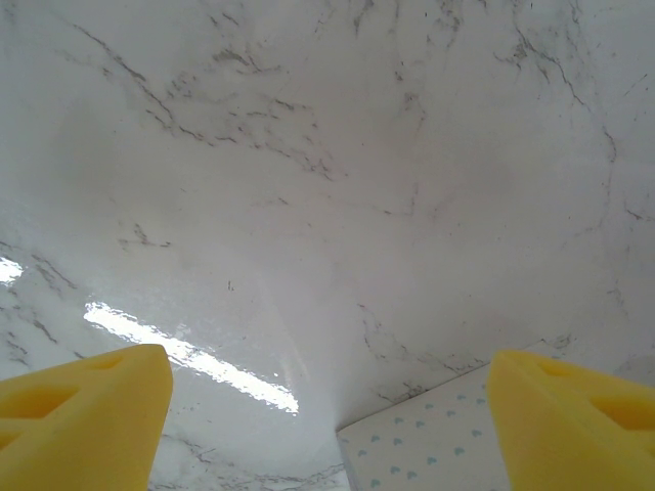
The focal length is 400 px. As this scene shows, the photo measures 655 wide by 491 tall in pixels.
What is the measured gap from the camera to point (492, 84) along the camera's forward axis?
146 mm

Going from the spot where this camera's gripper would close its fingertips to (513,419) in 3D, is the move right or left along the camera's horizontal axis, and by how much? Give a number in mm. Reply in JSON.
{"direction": "right", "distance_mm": 39}

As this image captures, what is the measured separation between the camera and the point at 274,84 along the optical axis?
123mm

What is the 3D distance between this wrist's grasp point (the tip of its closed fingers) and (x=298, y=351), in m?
0.061

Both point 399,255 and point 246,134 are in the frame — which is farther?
point 399,255

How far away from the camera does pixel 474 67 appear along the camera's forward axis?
14.2 centimetres

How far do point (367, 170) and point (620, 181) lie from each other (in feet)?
0.412

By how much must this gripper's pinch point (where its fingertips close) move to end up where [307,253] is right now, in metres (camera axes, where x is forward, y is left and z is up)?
(0.048, 0.008, 0.027)

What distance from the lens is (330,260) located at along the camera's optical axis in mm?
147

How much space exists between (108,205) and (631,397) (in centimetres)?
13.5

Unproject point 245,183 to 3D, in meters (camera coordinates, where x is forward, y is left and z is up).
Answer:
(0.130, 0.026, 0.020)

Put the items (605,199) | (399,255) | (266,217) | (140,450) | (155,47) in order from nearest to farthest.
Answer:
(140,450), (155,47), (266,217), (399,255), (605,199)

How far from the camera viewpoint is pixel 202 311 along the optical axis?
0.138 metres

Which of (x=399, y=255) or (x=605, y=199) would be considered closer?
(x=399, y=255)

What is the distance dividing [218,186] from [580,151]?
5.89 inches

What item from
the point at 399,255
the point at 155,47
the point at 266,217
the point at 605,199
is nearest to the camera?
the point at 155,47

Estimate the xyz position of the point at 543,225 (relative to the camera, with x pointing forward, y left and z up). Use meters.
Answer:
(0.173, -0.096, 0.008)

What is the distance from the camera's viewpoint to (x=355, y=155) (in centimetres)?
13.8

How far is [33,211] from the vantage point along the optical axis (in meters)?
0.114

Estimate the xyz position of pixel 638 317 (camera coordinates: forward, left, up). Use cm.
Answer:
(21.3, -16.9, -3.9)

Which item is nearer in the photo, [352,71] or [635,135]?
[352,71]

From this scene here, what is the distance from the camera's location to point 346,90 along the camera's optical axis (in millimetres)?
131

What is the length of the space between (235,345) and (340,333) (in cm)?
4.0

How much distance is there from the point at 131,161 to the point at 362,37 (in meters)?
0.082

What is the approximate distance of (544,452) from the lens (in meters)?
0.071

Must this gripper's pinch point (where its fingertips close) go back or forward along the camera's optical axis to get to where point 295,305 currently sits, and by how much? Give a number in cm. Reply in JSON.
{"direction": "forward", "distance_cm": 5.3}

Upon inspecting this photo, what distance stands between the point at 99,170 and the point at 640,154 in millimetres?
218
